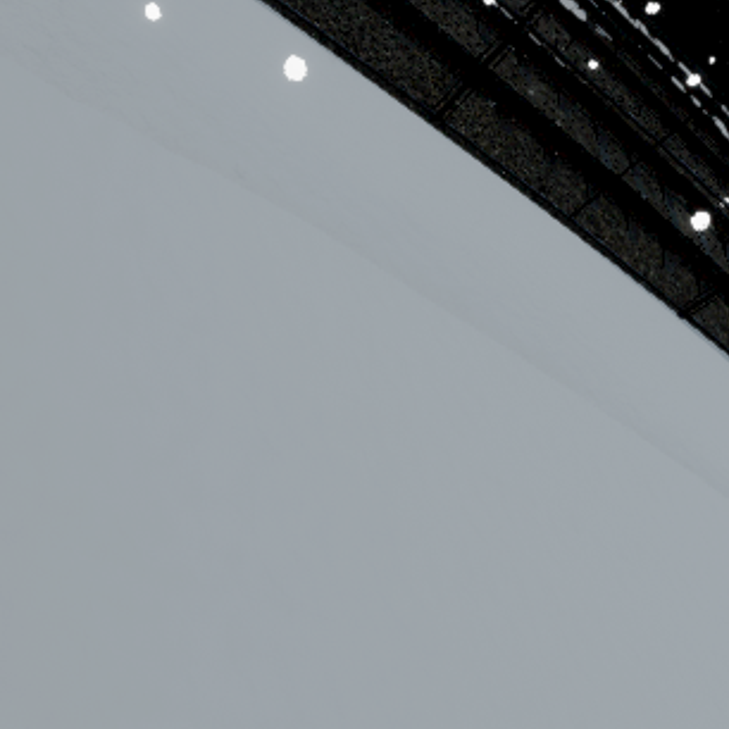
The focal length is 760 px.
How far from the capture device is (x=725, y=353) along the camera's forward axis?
9.49 meters

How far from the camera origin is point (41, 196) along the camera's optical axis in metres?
3.31

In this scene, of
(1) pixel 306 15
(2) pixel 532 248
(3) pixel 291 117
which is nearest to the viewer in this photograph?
(3) pixel 291 117

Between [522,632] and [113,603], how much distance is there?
217cm

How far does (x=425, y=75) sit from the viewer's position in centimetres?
770

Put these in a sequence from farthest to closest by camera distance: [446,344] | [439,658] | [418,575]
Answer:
[446,344], [418,575], [439,658]

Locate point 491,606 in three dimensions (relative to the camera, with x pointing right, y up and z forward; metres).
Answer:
(0.60, -1.19, 3.70)

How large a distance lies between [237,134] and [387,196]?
4.43ft

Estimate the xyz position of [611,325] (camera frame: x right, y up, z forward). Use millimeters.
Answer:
(2229, 303, 7556)

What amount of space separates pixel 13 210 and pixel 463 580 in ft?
8.68

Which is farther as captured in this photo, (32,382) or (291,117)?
(291,117)

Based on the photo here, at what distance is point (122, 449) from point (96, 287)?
0.80 meters

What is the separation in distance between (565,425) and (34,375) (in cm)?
368

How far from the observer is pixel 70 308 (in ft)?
9.95

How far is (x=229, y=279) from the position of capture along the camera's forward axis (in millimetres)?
3836

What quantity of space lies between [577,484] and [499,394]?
0.77 metres

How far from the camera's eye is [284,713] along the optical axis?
259cm

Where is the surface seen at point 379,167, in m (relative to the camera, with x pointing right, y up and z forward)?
(0.07, 1.46, 6.14)

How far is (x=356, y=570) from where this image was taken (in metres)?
3.25

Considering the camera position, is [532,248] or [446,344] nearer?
[446,344]

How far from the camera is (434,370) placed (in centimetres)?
464

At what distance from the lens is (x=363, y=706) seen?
112 inches

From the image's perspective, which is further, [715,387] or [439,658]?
[715,387]
